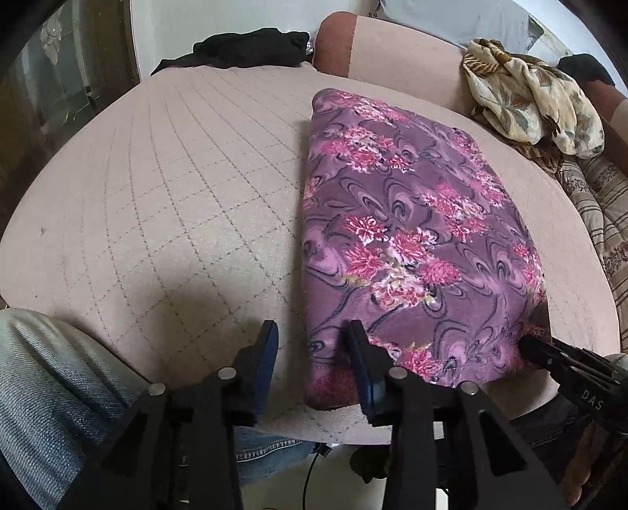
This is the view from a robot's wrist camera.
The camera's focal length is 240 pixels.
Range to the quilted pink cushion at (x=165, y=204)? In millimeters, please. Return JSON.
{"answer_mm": 169}
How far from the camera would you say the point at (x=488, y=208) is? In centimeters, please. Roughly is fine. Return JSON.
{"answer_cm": 17}
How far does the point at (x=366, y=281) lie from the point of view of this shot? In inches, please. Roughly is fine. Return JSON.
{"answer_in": 5}
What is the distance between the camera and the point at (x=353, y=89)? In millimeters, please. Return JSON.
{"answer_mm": 409}
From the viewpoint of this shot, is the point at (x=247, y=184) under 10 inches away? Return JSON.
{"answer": true}
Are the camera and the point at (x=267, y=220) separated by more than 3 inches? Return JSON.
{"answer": true}
